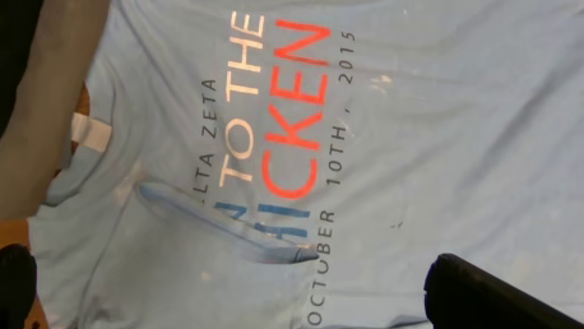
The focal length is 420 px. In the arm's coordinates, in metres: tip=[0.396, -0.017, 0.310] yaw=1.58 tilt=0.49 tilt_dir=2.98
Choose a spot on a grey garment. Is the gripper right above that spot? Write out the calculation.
Grey garment: pixel (426, 89)
Spot straight below the gripper: (203, 163)
Offset right in the picture ≈ 0.232 m
Offset up in the picture ≈ 0.077 m
Picture right, in the arm's axes = (cos(yaw), sin(yaw)) = (cos(1.58), sin(1.58)) = (-0.009, 1.000)
Picture up, in the arm's axes = (-sin(yaw), cos(yaw)) = (-1.000, -0.009)
Move = offset right × picture right + offset up × picture up = 0.232 × (-0.009, 1.000) + 0.077 × (-1.000, -0.009) = (-0.079, 0.231) m
Target = tip + move = (0.396, -0.017) + (-0.079, 0.231) = (0.317, 0.214) m
Length of the move = √((-0.079)² + 0.231²) = 0.244 m
Lined up (within 0.02 m)? 0.244 ≥ 0.02, so no
